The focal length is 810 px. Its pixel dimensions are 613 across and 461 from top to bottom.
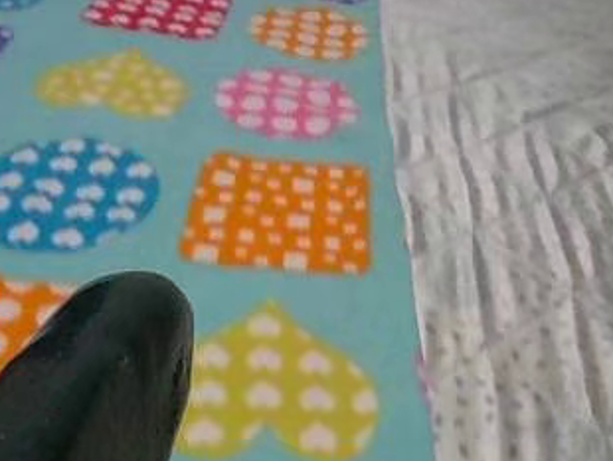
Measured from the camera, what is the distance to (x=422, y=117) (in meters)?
0.743

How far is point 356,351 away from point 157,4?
51.0 centimetres

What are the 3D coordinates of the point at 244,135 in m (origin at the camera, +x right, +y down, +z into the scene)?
(-0.049, -0.077, 0.675)

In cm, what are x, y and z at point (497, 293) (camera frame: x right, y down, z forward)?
(13.3, 4.4, 55.1)

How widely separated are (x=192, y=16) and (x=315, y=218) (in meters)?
0.345

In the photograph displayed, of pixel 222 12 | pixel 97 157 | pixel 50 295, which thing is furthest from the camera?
pixel 222 12

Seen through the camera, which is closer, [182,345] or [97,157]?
[182,345]

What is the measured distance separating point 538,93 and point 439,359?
0.423 metres

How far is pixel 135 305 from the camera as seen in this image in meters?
0.091

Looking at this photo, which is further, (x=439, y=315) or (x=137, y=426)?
(x=439, y=315)

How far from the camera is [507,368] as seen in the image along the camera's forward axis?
0.494 metres

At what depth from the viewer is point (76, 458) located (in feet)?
0.225

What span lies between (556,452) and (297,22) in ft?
1.870

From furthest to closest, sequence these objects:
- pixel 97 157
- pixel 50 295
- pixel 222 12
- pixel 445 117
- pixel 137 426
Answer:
pixel 222 12, pixel 445 117, pixel 97 157, pixel 50 295, pixel 137 426

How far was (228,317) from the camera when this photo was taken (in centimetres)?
50.4

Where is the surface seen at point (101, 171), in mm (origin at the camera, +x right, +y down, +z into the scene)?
(-148, -43, 616)

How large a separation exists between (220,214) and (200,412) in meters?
0.182

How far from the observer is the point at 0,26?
77.8 cm

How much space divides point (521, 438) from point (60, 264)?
0.305 meters

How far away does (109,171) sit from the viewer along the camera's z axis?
617mm

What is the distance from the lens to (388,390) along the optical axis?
46.5 centimetres

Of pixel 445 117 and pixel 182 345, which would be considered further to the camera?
pixel 445 117

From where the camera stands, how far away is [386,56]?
840 millimetres
